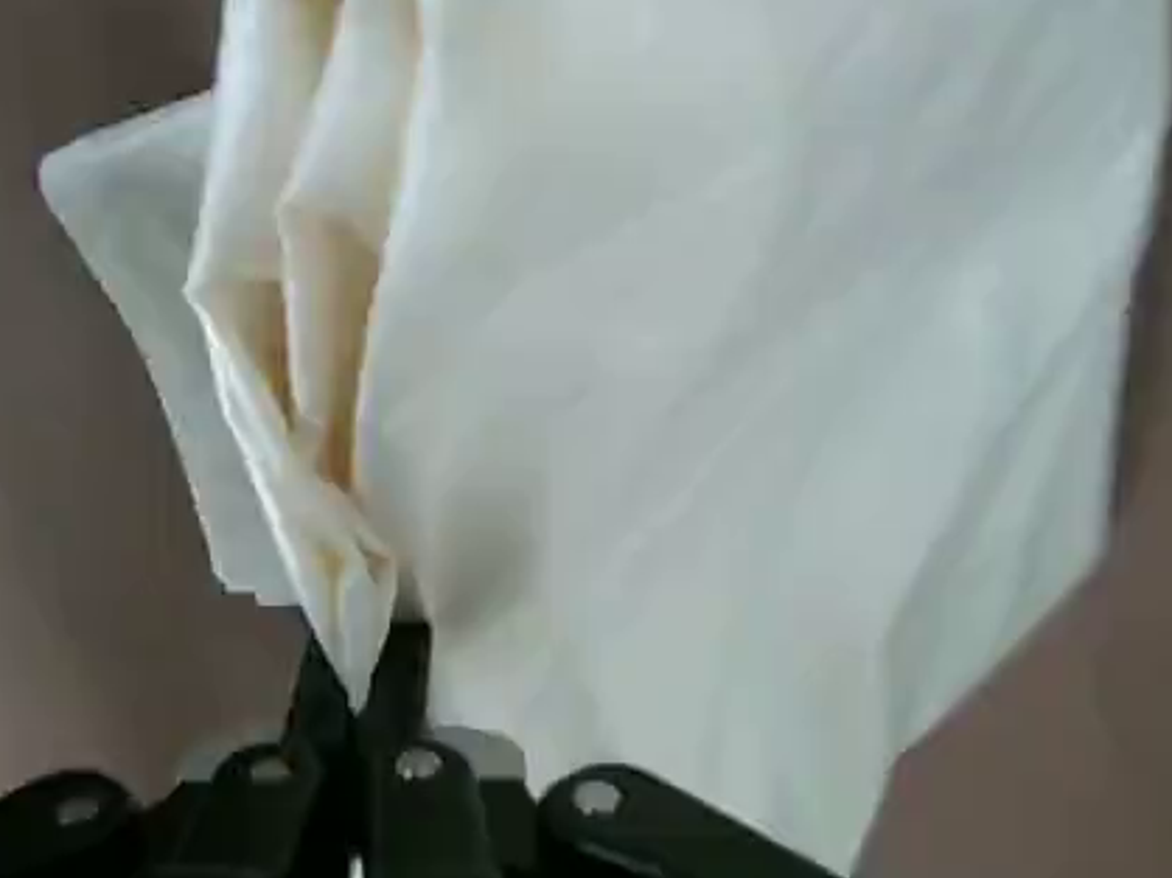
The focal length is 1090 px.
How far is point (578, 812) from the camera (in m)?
0.10
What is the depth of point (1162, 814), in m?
0.41
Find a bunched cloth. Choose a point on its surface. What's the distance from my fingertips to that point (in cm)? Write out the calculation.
Where the fingertips would meet: pixel (378, 665), depth ≈ 15.6 cm
Bunched cloth: pixel (716, 228), depth ≈ 19.2 cm
Ahead = object depth − fingertip depth = 19.2 − 15.6 = 3.6 cm
Right of the fingertips ≈ 5.8 cm
Down from the fingertips ≈ -6.5 cm
Total distance = √(ahead² + right² + down²) = √(3.6² + 5.8² + (-6.5)²) = 9.4 cm
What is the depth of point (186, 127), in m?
0.45
